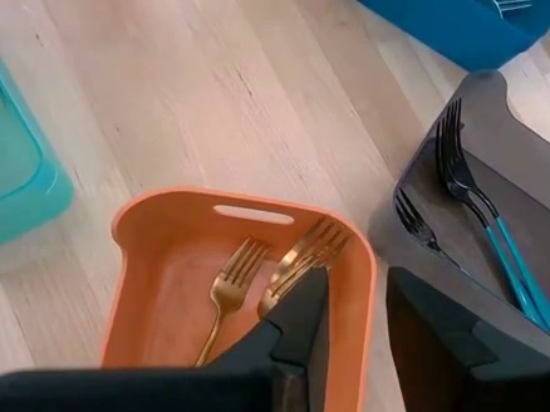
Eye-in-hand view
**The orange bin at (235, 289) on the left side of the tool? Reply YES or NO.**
YES.

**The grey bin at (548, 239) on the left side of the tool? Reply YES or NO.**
NO.

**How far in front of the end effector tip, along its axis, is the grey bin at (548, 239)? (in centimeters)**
22.1 cm in the pointing direction.

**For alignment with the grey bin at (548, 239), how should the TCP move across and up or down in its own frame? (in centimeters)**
Shift 18.2 cm right and 7.7 cm down.

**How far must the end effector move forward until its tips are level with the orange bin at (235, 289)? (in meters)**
0.155 m in the pointing direction.

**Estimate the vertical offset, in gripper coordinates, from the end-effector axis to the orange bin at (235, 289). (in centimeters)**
The gripper should go 8.7 cm down.

